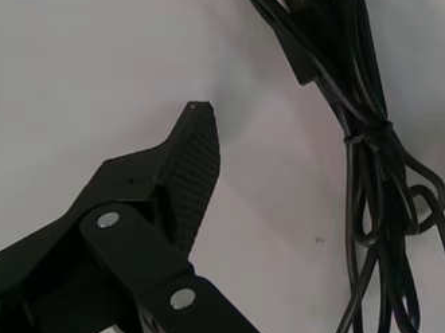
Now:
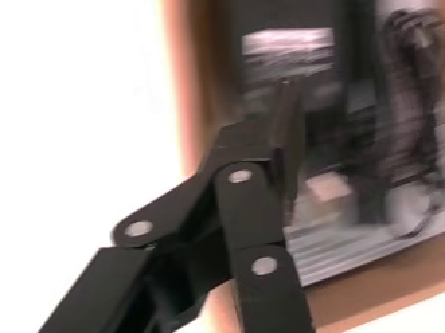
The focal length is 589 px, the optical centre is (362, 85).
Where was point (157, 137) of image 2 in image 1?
out of view
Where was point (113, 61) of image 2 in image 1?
out of view
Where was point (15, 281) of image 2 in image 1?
out of view
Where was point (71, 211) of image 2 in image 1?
out of view
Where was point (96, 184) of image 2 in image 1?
out of view
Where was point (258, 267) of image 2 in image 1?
on the gripper
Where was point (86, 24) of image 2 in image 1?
out of view
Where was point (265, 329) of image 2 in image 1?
on the gripper
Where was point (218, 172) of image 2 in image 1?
on the gripper
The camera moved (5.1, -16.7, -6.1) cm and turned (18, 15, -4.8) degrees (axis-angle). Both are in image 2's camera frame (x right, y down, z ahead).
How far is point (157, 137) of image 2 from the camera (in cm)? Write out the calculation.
In image 1: out of view, so can't triangulate
Estimated depth ≈ 29.3 cm
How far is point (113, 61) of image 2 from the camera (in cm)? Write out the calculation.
In image 1: out of view, so can't triangulate
Estimated depth ≈ 28.6 cm
